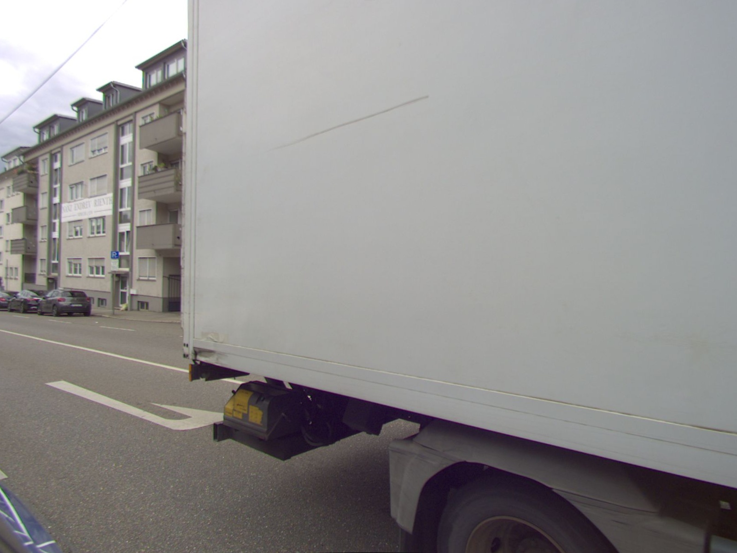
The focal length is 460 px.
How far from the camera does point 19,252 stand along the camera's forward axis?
39731 mm

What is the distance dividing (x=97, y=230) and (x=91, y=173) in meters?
4.00

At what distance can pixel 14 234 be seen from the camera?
44.0m

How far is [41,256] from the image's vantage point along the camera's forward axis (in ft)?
127

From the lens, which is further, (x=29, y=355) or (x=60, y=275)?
(x=60, y=275)

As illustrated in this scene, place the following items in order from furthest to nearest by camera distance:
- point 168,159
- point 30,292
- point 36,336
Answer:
point 30,292
point 36,336
point 168,159

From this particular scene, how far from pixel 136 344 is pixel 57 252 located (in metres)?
32.0

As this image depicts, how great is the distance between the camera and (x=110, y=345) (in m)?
11.5

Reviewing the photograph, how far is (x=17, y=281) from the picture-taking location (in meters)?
42.8

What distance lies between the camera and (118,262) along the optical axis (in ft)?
84.0

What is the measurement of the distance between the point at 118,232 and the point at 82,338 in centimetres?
1877

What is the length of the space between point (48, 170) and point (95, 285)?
561 inches

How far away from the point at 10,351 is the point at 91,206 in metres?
25.6

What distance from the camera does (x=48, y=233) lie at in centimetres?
3784

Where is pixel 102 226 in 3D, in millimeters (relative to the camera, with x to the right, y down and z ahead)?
(-18831, -3328, 31407)

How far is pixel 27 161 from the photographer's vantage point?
41.5 m

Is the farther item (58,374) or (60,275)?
(60,275)

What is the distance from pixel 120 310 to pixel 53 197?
16.5 metres

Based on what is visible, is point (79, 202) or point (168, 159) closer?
point (168, 159)

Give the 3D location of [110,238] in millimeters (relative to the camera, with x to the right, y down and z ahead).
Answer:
(-17463, -2403, 30012)

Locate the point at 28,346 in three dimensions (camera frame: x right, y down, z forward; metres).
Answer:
(-8.69, 1.69, 11.40)

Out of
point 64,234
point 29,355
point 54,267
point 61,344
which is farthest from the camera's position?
point 54,267

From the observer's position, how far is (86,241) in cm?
3262
